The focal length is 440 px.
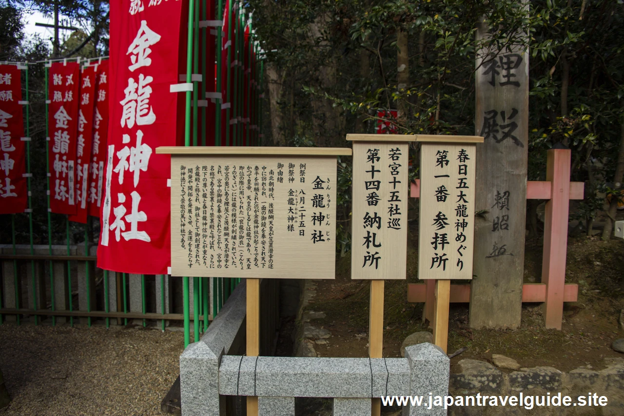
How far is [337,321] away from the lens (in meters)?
4.95

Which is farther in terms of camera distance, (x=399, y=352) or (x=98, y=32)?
(x=98, y=32)

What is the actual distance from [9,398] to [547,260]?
5.63 metres

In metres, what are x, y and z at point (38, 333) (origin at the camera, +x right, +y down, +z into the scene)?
(-4.10, 1.89, 6.54)

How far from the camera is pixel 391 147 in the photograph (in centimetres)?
314

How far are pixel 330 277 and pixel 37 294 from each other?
5.82 meters

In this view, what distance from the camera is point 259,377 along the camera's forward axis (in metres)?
3.02

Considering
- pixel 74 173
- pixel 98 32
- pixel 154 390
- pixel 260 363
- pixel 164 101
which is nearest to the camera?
pixel 260 363

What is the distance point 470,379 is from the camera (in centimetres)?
347

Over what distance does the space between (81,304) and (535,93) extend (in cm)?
692

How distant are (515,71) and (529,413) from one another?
2.98 meters

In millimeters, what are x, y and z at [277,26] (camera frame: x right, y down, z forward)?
(-549, -2906, 6953)

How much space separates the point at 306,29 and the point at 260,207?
18.2 feet

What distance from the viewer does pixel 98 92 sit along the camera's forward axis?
681 cm

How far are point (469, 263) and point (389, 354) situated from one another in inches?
52.8

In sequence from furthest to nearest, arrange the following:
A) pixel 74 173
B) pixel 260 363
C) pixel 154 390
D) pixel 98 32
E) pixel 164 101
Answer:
pixel 98 32, pixel 74 173, pixel 154 390, pixel 164 101, pixel 260 363

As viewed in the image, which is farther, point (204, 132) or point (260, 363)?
point (204, 132)

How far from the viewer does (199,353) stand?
3018mm

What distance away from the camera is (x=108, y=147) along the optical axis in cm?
412

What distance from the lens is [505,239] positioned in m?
4.16

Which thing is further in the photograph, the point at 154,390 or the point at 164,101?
the point at 154,390

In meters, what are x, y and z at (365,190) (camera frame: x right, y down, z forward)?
(0.39, -0.13, 3.14)

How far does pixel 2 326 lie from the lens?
6.79m
